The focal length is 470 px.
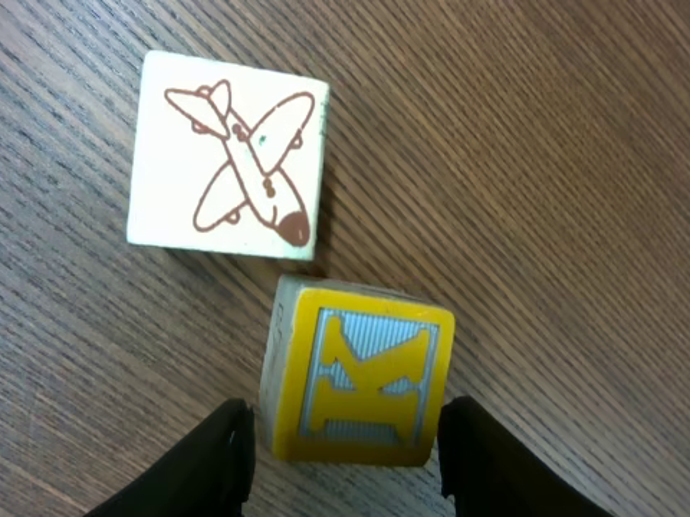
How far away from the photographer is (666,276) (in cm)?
13.3

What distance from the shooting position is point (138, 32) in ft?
0.324

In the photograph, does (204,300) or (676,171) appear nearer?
(204,300)

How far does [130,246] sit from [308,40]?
0.200 feet

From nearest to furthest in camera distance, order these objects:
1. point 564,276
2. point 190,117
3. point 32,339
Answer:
1. point 190,117
2. point 32,339
3. point 564,276

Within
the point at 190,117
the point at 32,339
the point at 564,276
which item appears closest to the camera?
the point at 190,117

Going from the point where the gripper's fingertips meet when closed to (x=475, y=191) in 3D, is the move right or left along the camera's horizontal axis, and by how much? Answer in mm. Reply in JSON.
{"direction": "right", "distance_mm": 33}

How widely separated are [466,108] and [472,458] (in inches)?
3.23

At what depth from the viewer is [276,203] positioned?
0.076m

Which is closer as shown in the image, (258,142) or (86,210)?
(258,142)

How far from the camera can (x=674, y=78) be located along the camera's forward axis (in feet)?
0.431

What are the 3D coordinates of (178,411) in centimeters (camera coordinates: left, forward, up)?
(3.7, 10.4, -3.4)

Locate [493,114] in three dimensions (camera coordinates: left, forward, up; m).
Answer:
(-0.038, 0.119, 0.037)

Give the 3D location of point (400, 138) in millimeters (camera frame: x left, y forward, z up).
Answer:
(-13, 113, 29)

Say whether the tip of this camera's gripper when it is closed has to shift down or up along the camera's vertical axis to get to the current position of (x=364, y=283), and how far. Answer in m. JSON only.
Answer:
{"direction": "up", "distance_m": 0.028}

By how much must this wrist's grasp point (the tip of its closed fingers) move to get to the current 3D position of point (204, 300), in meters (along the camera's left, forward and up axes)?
(0.032, 0.009, 0.025)

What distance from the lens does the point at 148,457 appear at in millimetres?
102

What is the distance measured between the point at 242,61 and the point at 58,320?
68 mm

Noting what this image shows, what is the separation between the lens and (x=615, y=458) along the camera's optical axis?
0.432 ft

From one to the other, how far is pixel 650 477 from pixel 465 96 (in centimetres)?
12.3

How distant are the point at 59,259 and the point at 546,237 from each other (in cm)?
11.6

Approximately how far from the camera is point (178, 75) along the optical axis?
7.2 cm

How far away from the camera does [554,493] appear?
0.058 metres

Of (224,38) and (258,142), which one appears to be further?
(224,38)

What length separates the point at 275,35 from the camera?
0.346ft

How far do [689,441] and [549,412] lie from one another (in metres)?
0.051

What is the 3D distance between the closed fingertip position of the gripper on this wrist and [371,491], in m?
0.032
